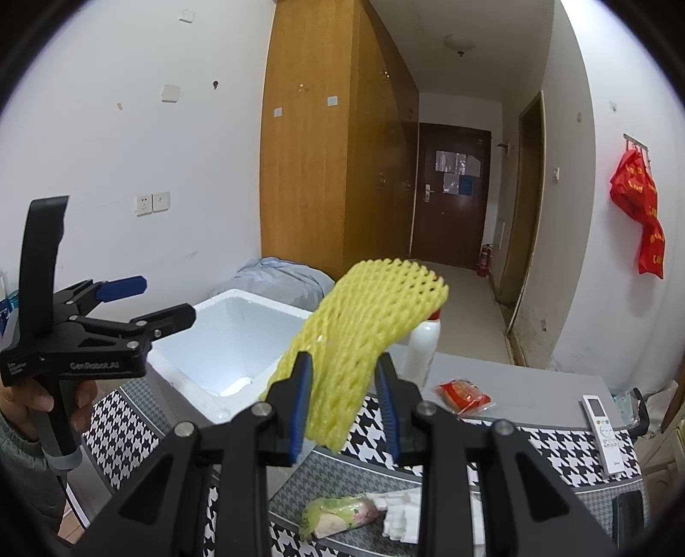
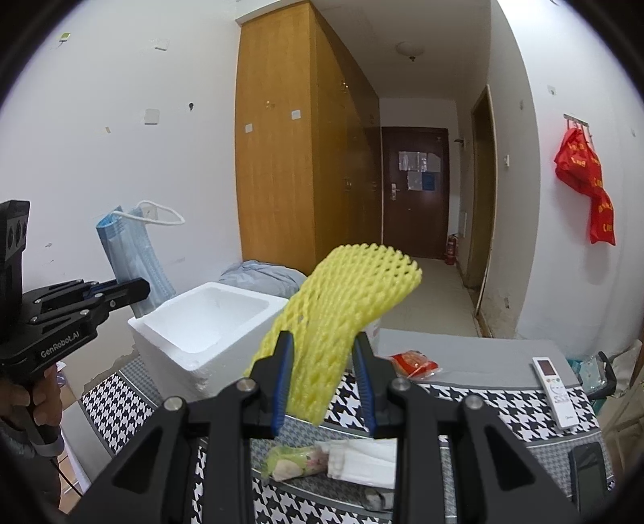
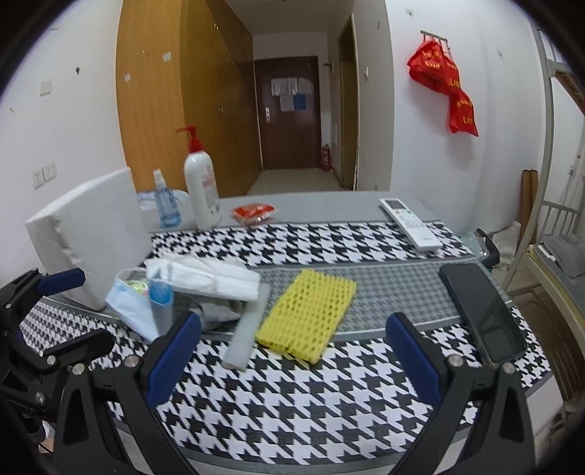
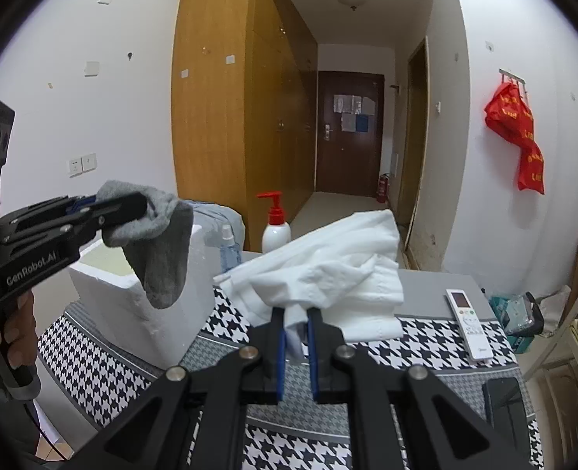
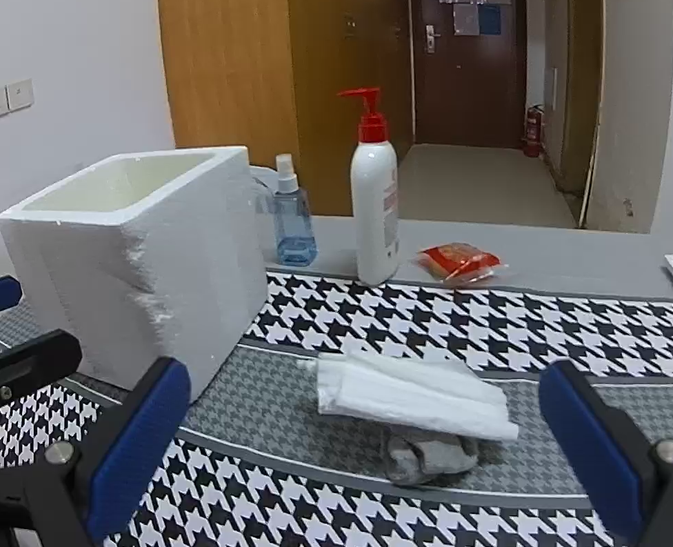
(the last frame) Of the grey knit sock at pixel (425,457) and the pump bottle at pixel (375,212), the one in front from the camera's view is the grey knit sock.
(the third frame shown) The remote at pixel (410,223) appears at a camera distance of 35 cm.
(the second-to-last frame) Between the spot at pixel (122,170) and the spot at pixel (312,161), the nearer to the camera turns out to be the spot at pixel (122,170).
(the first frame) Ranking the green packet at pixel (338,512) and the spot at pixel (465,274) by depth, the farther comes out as the spot at pixel (465,274).
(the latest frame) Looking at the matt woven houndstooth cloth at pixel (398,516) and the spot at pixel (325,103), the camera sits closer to the matt woven houndstooth cloth at pixel (398,516).
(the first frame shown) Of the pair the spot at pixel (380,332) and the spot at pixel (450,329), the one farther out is the spot at pixel (450,329).
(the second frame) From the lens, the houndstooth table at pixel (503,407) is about 27 cm away.
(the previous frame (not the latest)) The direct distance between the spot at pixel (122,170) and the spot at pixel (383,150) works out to 346 cm.
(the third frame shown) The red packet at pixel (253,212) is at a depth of 41 cm.
